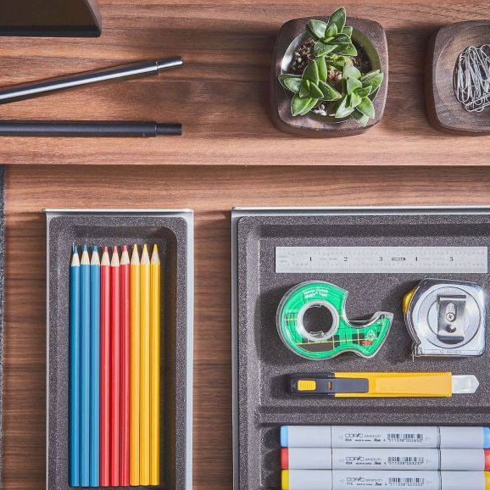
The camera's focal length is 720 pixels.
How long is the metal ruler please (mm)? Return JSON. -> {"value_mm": 156}
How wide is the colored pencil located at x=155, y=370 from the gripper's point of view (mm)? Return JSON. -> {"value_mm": 6}
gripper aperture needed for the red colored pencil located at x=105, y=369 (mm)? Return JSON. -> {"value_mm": 6}
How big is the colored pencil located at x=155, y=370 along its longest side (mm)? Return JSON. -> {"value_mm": 175}
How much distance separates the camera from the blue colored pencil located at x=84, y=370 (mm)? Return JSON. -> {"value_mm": 525}
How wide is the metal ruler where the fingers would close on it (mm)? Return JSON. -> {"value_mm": 19}
